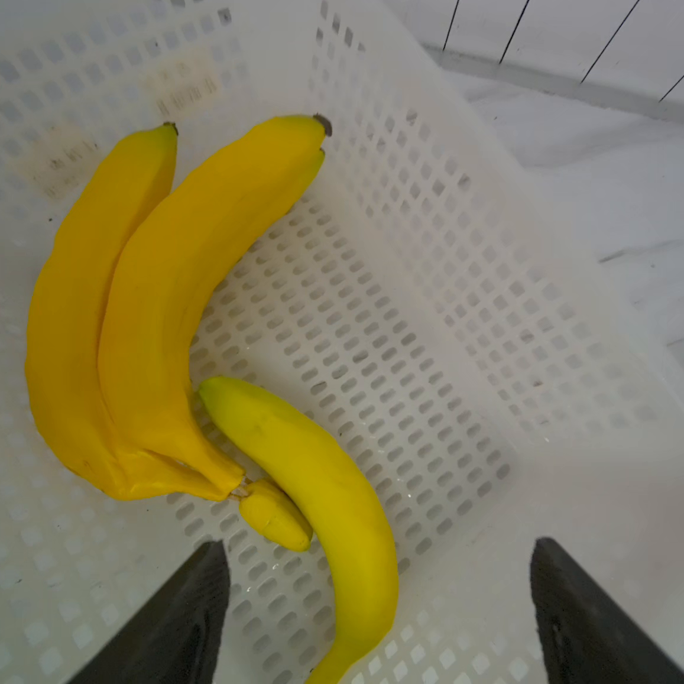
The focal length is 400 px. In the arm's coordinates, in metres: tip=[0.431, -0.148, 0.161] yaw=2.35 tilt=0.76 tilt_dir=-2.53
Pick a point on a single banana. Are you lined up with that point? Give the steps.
Single banana: at (318, 491)
Where the gripper would land if lowered straight down: (332, 504)
Error right in the picture ≈ -0.006 m
Error up in the picture ≈ 0.005 m
Picture right, in the arm's axes = (cos(yaw), sin(yaw)) = (cos(2.35), sin(2.35)) = (-0.703, 0.711)
Picture up, in the arm's axes = (-sin(yaw), cos(yaw)) = (-0.711, -0.703)
Move = error right · picture right + error up · picture up = -0.006 · (-0.703, 0.711) + 0.005 · (-0.711, -0.703) = (0.001, -0.008) m
Goal = tip + move = (0.431, -0.148) + (0.001, -0.008) = (0.432, -0.156) m
Length of the move = √(0.001² + (-0.008)²) = 0.008 m
Lined up (within 0.02 m)? 0.008 < 0.02, so yes
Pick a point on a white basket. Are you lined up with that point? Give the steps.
White basket: at (576, 318)
Where the gripper would land if lowered straight down: (332, 504)
Error right in the picture ≈ 0.101 m
Error up in the picture ≈ 0.074 m
Picture right, in the arm's axes = (cos(yaw), sin(yaw)) = (cos(2.35), sin(2.35)) = (-0.703, 0.711)
Picture up, in the arm's axes = (-sin(yaw), cos(yaw)) = (-0.711, -0.703)
Move = error right · picture right + error up · picture up = 0.101 · (-0.703, 0.711) + 0.074 · (-0.711, -0.703) = (-0.124, 0.020) m
Goal = tip + move = (0.431, -0.148) + (-0.124, 0.020) = (0.307, -0.128) m
Length of the move = √((-0.124)² + 0.020²) = 0.126 m
Lined up (within 0.02 m)? 0.126 ≥ 0.02, so no
